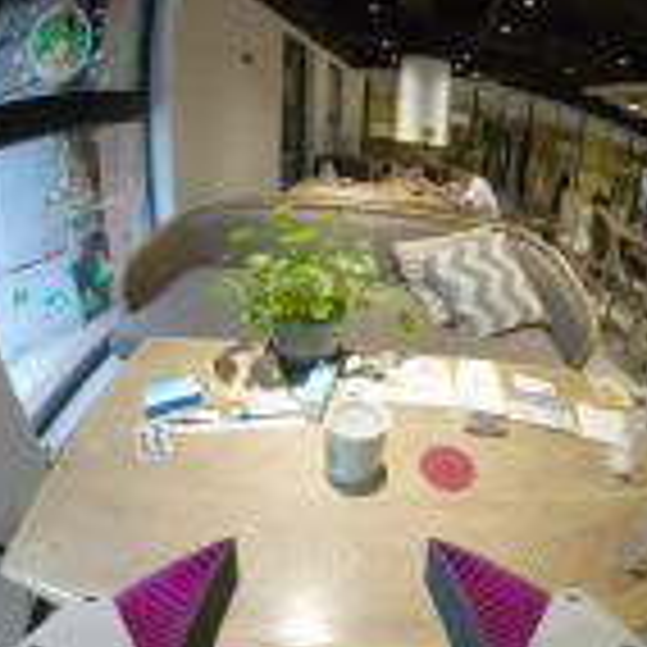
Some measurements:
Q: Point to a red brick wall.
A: Can't see any red brick wall.
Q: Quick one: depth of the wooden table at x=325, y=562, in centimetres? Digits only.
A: 41
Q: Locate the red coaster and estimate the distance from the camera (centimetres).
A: x=448, y=467, 55 cm
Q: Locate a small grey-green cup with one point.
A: x=357, y=444
